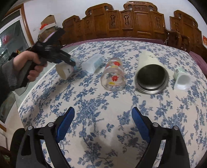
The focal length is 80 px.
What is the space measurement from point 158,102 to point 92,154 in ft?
0.658

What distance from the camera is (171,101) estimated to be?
16.1 cm

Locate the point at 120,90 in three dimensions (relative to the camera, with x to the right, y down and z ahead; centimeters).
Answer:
(4.9, 1.8, 22.9)

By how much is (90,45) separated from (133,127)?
24.81 inches

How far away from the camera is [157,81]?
7.54 inches

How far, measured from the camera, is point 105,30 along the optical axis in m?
1.138

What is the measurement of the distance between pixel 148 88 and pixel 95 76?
7.33 inches

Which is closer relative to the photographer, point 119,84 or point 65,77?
point 119,84

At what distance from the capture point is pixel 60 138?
2.40 inches

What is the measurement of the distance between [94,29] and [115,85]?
1.389 meters

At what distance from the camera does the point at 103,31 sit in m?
1.164

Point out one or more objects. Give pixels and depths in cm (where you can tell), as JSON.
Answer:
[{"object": "frosted plastic cup", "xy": [93, 63], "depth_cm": 28.6}, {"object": "cream steel-lined tumbler", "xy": [151, 74], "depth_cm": 19.3}, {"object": "printed glass", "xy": [112, 75]}, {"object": "small white cup", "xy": [182, 79]}, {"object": "paper cup", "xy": [66, 72], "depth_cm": 27.1}]

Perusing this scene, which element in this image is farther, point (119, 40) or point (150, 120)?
point (119, 40)

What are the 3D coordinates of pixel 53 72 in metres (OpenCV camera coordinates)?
(-0.299, -0.070, 0.410)

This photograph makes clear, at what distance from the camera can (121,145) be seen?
0.410 feet

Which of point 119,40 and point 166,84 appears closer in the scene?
point 166,84

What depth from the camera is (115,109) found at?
0.618 feet

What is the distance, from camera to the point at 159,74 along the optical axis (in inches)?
7.17
